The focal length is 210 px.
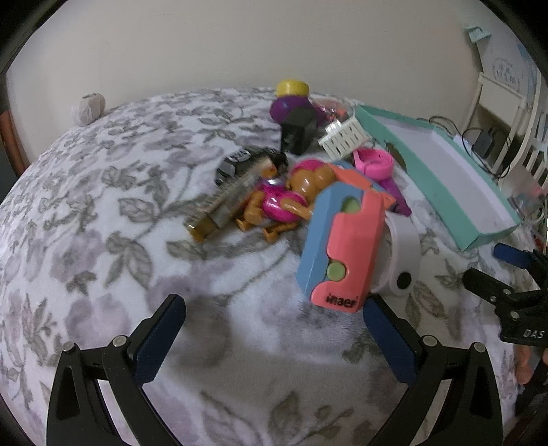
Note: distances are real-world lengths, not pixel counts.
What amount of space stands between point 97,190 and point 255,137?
0.677 feet

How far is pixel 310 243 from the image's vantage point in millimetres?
115

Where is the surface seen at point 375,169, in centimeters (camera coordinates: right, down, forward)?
(10.0, -6.5, 18.2)

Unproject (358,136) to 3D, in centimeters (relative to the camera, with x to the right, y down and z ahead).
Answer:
(9.0, -10.5, 19.3)

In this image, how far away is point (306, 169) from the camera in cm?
14.8

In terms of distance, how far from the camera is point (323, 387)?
0.295 feet

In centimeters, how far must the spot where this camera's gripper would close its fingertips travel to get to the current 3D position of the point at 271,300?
1.0

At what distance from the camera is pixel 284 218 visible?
0.14 m

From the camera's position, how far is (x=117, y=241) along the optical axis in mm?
138

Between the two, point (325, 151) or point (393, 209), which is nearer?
point (393, 209)

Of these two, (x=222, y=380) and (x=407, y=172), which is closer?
(x=222, y=380)

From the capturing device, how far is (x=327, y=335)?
10.9cm

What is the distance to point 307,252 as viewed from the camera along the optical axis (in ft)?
0.38

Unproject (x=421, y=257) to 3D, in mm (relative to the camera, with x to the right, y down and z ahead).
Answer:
(125, 18, 145)

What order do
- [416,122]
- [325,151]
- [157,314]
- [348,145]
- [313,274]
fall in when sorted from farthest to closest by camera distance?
[416,122]
[325,151]
[348,145]
[313,274]
[157,314]

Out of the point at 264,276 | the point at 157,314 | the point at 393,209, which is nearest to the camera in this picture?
the point at 157,314

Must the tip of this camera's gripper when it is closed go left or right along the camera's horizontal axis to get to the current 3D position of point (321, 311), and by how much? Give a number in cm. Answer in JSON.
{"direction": "right", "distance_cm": 2.9}

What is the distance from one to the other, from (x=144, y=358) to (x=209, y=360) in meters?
0.04

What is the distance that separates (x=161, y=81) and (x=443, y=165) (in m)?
0.70

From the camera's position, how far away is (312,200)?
0.483ft

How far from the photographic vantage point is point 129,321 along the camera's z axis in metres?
0.10

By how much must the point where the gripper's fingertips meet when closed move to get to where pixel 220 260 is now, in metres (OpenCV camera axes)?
(-0.035, -0.018, 0.005)

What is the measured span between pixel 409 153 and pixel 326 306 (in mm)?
220

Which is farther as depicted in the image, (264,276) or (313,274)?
(264,276)

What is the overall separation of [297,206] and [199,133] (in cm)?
20.3

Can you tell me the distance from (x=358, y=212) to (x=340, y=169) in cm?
8.1

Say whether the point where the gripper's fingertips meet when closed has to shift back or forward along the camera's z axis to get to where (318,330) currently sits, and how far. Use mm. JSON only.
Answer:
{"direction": "back", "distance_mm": 20}
